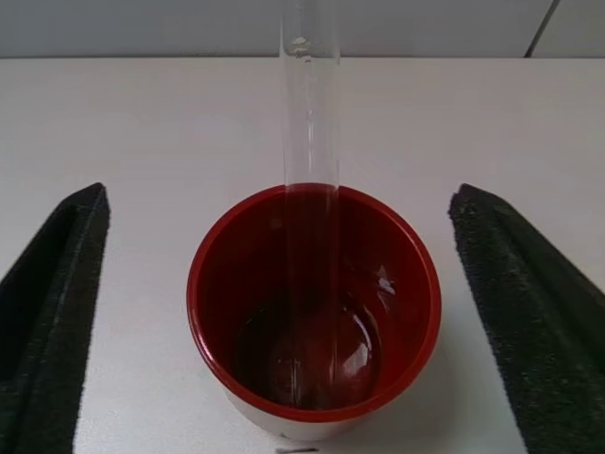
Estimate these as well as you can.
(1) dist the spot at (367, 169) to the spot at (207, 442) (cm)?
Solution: approx. 16.4 centimetres
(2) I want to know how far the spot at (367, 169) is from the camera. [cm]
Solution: approx. 32.8 centimetres
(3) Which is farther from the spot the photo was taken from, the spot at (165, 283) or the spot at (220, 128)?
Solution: the spot at (220, 128)
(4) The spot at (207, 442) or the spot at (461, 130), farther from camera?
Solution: the spot at (461, 130)
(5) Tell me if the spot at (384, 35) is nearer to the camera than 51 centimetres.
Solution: yes
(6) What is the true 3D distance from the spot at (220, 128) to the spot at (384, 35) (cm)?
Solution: approx. 10.9 centimetres
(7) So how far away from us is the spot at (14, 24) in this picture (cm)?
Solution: approx. 33.2 centimetres
